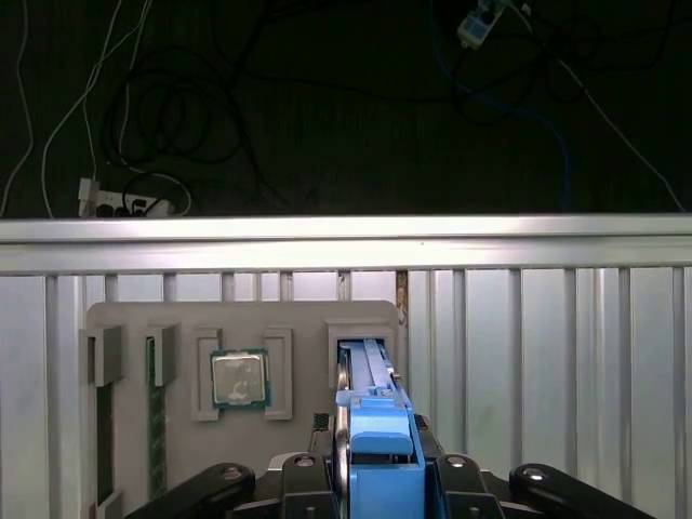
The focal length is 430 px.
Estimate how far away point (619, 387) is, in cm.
30.0
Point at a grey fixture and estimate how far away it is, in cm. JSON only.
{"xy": [250, 316], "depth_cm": 28.2}
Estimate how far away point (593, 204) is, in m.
1.135
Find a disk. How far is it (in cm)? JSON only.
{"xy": [373, 427], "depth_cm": 12.5}
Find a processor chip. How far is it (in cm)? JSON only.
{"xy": [239, 378], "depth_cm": 27.1}
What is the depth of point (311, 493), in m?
0.094
